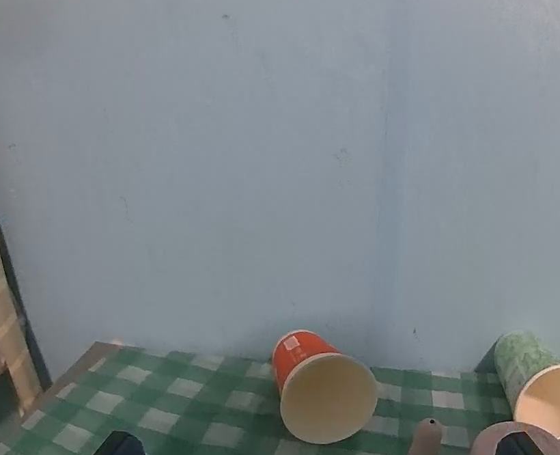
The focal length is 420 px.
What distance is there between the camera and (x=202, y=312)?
1.612ft

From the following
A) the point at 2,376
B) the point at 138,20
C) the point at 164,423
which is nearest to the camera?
the point at 164,423

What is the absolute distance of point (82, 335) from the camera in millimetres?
534

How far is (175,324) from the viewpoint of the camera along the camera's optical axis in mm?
502

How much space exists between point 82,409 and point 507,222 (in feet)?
1.622

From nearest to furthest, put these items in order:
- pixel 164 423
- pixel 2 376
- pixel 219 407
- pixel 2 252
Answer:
pixel 164 423, pixel 219 407, pixel 2 376, pixel 2 252

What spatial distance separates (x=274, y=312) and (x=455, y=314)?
209mm

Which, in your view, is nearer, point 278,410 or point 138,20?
point 278,410

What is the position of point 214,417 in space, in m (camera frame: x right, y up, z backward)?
(-0.066, -0.181, -0.375)

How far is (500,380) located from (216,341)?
0.337 m

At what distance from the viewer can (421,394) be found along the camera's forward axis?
0.407m

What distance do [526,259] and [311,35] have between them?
33.4cm

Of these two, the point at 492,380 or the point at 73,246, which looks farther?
the point at 73,246

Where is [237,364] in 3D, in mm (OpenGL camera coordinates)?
(-51, -158, -471)

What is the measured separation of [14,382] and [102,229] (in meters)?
0.250

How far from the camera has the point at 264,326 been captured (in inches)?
18.94

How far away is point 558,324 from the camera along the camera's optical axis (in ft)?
1.369

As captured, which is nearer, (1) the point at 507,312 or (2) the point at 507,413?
(2) the point at 507,413

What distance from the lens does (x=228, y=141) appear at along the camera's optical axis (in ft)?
1.443

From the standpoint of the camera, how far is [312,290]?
0.462 metres

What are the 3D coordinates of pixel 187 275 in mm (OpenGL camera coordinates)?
(-109, -54, -484)

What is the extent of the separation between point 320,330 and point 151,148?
0.284m

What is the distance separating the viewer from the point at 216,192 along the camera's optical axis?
45.5 centimetres
